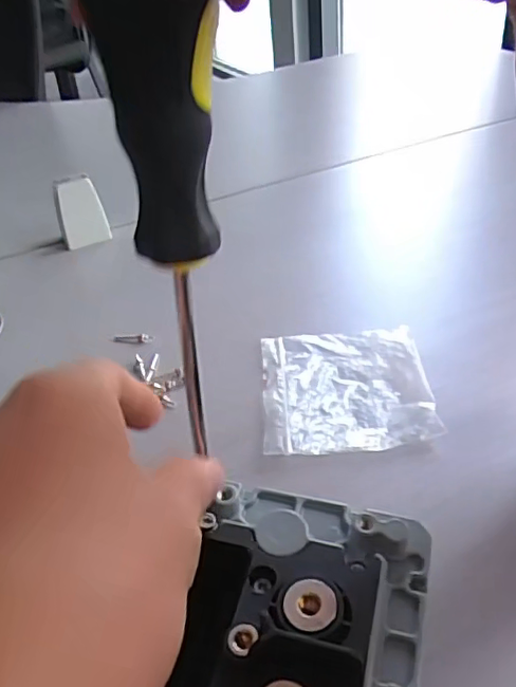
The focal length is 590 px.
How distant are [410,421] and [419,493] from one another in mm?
46

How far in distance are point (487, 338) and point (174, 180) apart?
31.5 centimetres

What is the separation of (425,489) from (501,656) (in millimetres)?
87

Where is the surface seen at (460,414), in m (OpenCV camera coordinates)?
(0.121, 0.042, 0.354)

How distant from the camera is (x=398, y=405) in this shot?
0.364 m

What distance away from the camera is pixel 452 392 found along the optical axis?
0.370 meters

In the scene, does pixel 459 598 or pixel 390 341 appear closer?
pixel 459 598

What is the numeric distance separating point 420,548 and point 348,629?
5.3 cm

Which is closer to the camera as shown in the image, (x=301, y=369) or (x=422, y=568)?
(x=422, y=568)

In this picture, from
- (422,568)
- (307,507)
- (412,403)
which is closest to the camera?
(422,568)

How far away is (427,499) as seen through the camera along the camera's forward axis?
1.030 ft

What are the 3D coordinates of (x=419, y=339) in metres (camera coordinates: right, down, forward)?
(0.111, -0.003, 0.407)

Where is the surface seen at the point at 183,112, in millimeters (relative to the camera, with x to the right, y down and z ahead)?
(-18, -57, 145)

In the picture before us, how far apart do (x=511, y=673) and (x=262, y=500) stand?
12.3 centimetres

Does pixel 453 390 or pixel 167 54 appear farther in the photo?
pixel 453 390

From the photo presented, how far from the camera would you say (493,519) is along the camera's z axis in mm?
301

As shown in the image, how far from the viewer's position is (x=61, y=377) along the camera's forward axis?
150 millimetres

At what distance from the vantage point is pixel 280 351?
0.408 meters

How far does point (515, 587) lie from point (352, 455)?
102 mm

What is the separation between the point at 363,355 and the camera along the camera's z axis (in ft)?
1.324

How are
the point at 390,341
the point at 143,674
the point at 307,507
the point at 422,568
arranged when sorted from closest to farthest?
the point at 143,674 < the point at 422,568 < the point at 307,507 < the point at 390,341

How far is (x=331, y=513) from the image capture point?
26.3 cm

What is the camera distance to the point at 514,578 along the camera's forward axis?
0.911 feet
